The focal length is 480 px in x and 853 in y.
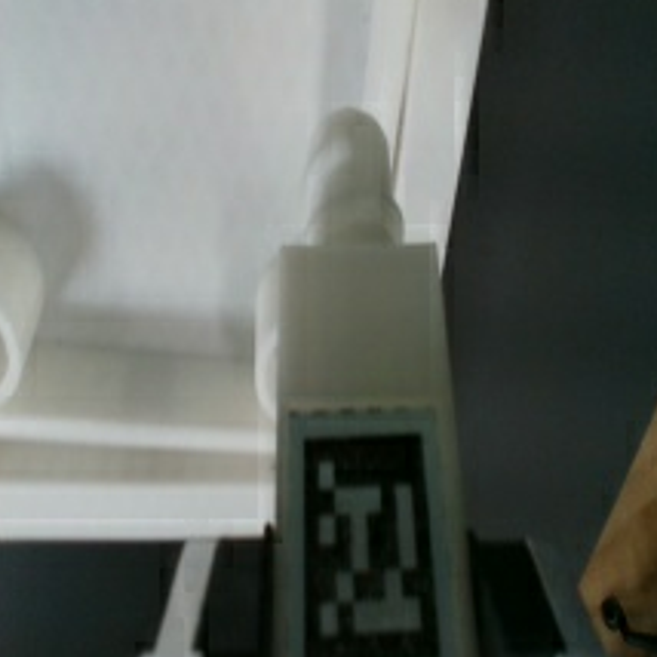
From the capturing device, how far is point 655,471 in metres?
1.453

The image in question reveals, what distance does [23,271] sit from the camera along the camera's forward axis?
0.176 metres

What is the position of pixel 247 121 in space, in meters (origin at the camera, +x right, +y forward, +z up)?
(-0.029, 0.175, 0.042)

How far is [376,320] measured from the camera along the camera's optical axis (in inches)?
3.30

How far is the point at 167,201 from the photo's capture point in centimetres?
18.4

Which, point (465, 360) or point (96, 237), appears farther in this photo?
point (465, 360)

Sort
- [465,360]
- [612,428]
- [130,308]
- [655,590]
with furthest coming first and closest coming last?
[655,590]
[612,428]
[465,360]
[130,308]

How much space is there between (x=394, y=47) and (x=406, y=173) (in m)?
0.025

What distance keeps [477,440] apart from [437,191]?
11.1 centimetres

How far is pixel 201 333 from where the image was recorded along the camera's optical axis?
0.206 metres

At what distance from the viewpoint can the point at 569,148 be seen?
0.195 meters

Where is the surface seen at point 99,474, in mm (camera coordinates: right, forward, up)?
(-90, 193, -32)

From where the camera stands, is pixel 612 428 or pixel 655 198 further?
pixel 612 428

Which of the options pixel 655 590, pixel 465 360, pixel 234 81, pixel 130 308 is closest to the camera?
pixel 234 81

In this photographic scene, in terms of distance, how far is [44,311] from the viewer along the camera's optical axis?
19.5 centimetres

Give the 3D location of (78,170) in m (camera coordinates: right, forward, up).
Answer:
(-0.090, 0.176, 0.032)

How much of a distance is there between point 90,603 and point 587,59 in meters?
0.277

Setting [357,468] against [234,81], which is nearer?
[357,468]

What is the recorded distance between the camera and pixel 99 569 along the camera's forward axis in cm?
25.5

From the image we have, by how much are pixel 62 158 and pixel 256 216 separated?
0.224 ft

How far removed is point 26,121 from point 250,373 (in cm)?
9.5

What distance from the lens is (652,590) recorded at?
1.667 m

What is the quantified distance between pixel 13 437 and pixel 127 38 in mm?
100
